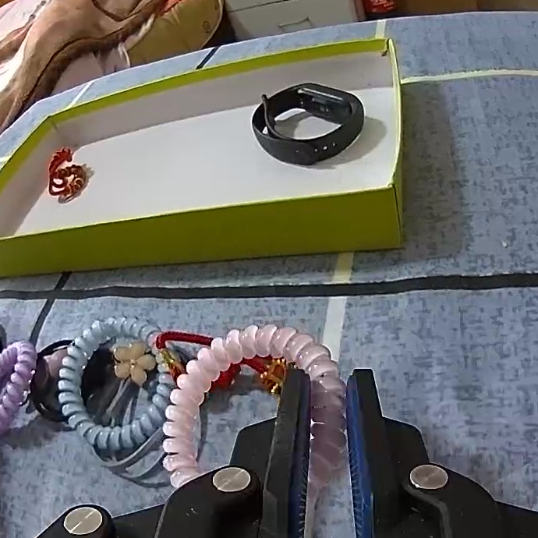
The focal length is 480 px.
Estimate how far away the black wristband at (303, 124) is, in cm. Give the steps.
Actual size ≈ 5.9 cm
Edges: (257, 140), (362, 105)
Size in pixels = √((362 - 257)² + (140 - 105)²) = 111 px
Depth = focal length · actual size / size in pixels = 480 · 5.9 / 111 = 25.5 cm
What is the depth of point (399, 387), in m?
0.156
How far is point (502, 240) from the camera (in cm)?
18.6
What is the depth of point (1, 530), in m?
0.140
